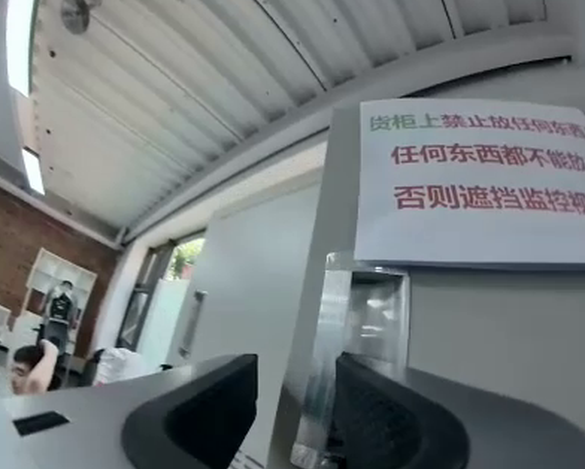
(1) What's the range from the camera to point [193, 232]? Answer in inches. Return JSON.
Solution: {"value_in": 99.4}
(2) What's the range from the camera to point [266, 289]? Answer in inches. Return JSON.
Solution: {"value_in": 9.9}
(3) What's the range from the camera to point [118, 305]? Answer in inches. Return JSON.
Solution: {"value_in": 113.8}
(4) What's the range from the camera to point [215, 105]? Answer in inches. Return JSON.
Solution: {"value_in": 54.3}
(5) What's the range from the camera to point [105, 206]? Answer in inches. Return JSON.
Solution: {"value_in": 121.9}
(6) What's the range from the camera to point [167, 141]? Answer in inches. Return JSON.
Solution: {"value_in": 68.0}
